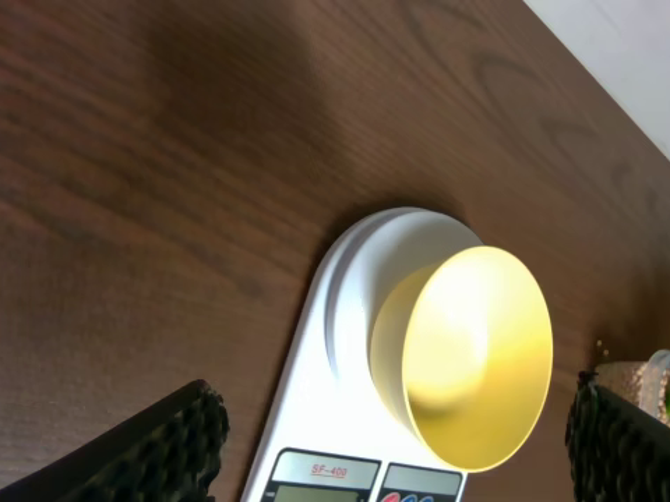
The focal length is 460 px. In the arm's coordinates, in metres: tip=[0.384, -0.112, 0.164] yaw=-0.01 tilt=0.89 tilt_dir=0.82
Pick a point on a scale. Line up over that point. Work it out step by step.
Scale: pixel (339, 455)
Spot straight below the gripper: (179, 356)
Error right in the image: about 0.083 m
Error up in the image: about -0.056 m
Image right, in the arm's axes = (cos(yaw), sin(yaw)) = (cos(-0.01), sin(-0.01)) = (1.000, -0.010)
Image up, in the arm's axes = (-sin(yaw), cos(yaw)) = (0.010, 1.000)
Move = error right * image right + error up * image up = 0.083 * (1.000, -0.010) + (-0.056) * (0.010, 1.000) = (0.082, -0.057) m
Target = tip + move = (0.384, -0.112) + (0.082, -0.057) = (0.466, -0.169) m
Distance to move = sqrt(0.082^2 + (-0.057)^2) = 0.100 m
Already lined up (within 0.02 m)? 0.100 >= 0.02, so no
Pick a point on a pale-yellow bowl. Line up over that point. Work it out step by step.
Pale-yellow bowl: pixel (461, 343)
Spot straight below the gripper: (179, 356)
Error right in the image: about 0.161 m
Error up in the image: about 0.005 m
Image right, in the arm's axes = (cos(yaw), sin(yaw)) = (cos(-0.01), sin(-0.01)) = (1.000, -0.010)
Image up, in the arm's axes = (-sin(yaw), cos(yaw)) = (0.010, 1.000)
Move = error right * image right + error up * image up = 0.161 * (1.000, -0.010) + 0.005 * (0.010, 1.000) = (0.161, 0.003) m
Target = tip + move = (0.384, -0.112) + (0.161, 0.003) = (0.545, -0.109) m
Distance to move = sqrt(0.161^2 + 0.003^2) = 0.161 m
Already lined up (within 0.02 m)? 0.161 >= 0.02, so no
